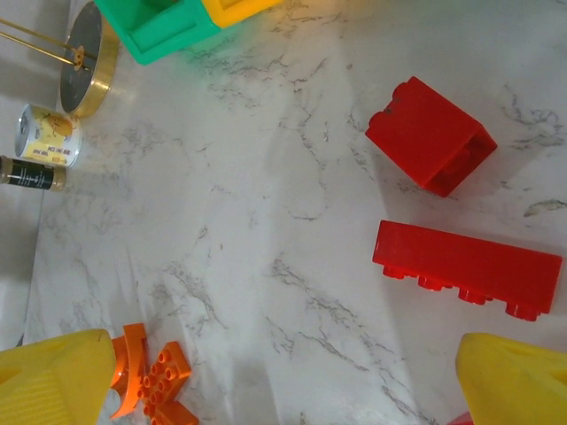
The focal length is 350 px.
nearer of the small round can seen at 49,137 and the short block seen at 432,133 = the short block
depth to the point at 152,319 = 32.3 centimetres
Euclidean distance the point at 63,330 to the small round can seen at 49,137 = 26.1 centimetres
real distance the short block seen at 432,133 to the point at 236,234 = 16.0 centimetres
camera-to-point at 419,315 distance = 16.7 centimetres
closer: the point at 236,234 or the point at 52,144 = the point at 236,234
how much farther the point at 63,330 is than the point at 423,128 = 32.6 centimetres
